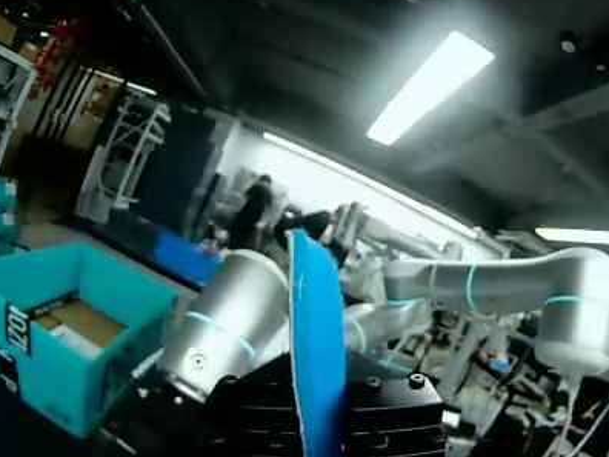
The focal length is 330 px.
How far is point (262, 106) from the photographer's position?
4.503 metres

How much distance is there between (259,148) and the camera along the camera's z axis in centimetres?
458.0

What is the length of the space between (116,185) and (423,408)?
420.1 cm

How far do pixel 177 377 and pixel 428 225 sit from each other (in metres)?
4.618

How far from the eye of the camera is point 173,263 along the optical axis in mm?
1568

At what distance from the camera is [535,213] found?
394.8cm

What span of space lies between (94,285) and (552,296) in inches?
36.94

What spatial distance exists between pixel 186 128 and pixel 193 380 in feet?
6.037

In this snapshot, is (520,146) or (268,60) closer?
(520,146)

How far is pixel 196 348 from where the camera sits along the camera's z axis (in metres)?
0.315

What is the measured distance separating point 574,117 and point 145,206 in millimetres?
3069

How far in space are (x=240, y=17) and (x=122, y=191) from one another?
2.383 metres

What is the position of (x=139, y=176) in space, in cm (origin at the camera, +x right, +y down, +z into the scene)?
(-197.0, -62.4, 348.4)

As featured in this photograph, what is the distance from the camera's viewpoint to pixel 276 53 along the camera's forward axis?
3295 mm

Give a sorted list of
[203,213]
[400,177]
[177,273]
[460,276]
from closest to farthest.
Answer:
[460,276]
[177,273]
[203,213]
[400,177]

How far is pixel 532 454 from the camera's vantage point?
1.305 metres

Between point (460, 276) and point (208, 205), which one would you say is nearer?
point (460, 276)

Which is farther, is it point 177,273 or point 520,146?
point 520,146

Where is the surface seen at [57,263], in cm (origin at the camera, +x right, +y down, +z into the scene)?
(-57.7, 7.8, 59.4)

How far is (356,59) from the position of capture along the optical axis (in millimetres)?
2840

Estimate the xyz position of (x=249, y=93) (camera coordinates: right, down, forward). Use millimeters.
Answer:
(-827, -2006, 4500)

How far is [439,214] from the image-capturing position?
14.667ft

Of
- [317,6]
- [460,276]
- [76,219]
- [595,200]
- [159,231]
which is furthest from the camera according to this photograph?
[76,219]
